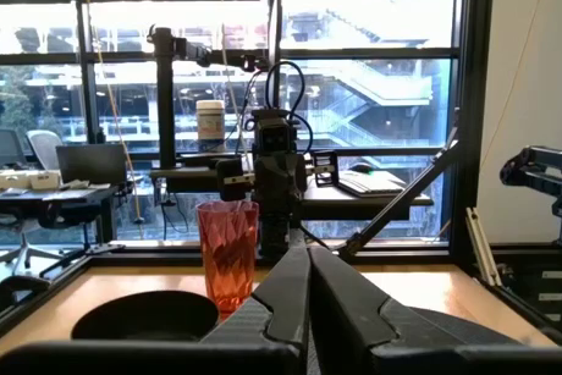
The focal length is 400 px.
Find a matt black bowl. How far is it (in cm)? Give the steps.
Location: (159, 315)
Endpoints: (84, 315), (218, 315)
Span in pixels = 218 − 84 = 134 px
Real span ≈ 15.3 cm
Distance = focal length × real span ÷ span in pixels = 400 × 15.3 ÷ 134 = 45.7 cm
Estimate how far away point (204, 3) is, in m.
3.117
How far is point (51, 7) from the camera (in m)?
3.078
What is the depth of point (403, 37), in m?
3.168
